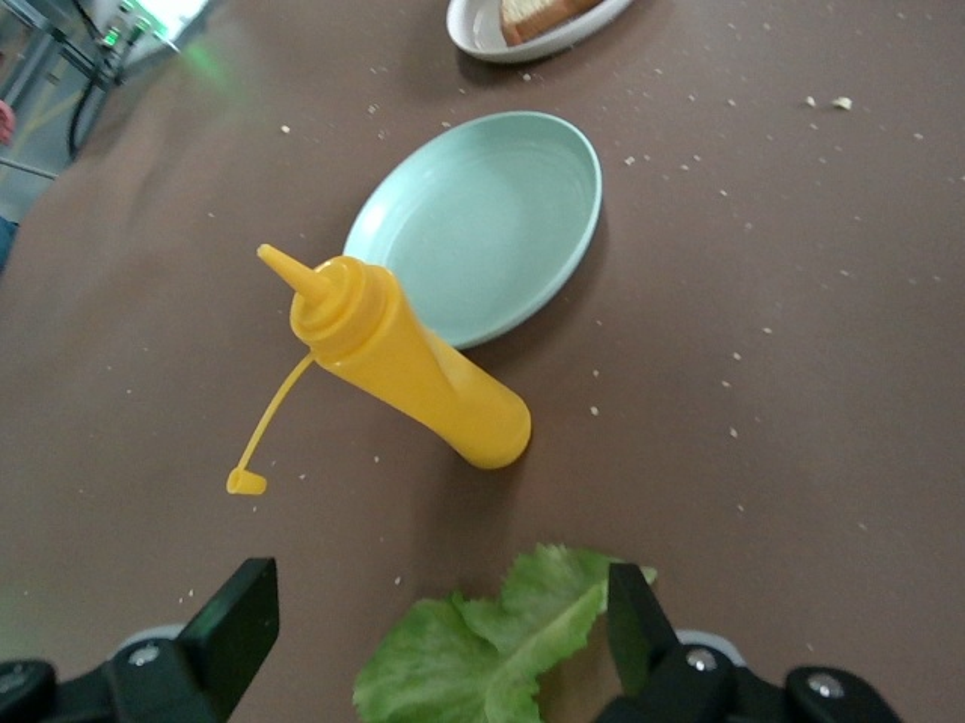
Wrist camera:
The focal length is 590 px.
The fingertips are 13.4 cm off the tabletop.
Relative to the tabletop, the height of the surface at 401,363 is 12.2 cm.
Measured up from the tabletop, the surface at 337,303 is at 15.7 cm.
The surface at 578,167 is 1.7 cm above the tabletop.
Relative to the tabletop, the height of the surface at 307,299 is 16.0 cm.
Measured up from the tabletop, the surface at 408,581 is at 0.0 cm.
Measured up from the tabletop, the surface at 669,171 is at 0.0 cm.
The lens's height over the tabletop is 28.4 cm.
